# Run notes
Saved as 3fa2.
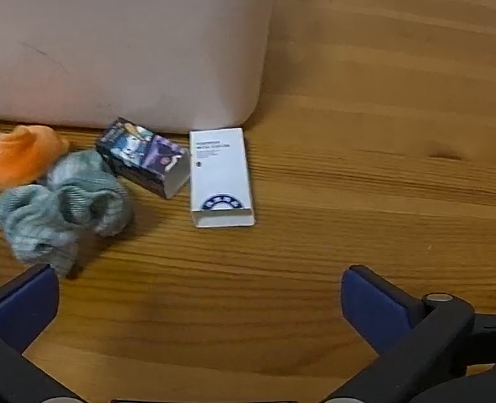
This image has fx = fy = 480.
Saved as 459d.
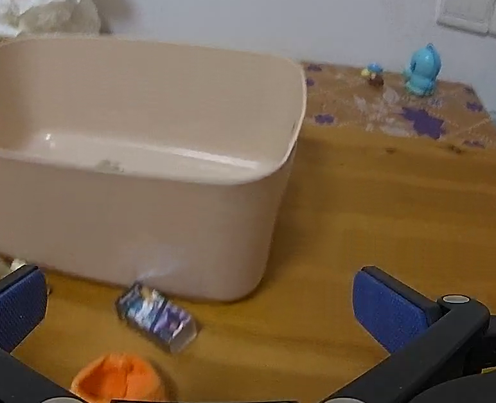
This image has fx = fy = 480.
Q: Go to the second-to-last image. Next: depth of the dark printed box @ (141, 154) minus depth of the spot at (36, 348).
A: About 50 mm.
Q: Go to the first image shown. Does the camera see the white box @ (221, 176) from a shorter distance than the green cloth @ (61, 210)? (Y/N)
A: N.
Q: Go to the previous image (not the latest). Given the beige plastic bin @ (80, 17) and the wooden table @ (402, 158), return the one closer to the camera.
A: The beige plastic bin.
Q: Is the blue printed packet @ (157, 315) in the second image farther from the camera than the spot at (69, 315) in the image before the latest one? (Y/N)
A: Y.
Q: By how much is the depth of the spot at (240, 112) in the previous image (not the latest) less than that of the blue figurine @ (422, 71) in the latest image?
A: 338 mm.
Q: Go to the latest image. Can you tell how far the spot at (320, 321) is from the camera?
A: About 332 mm.
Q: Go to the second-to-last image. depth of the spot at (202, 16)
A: About 215 mm.
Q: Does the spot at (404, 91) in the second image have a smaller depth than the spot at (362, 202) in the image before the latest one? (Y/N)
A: N.
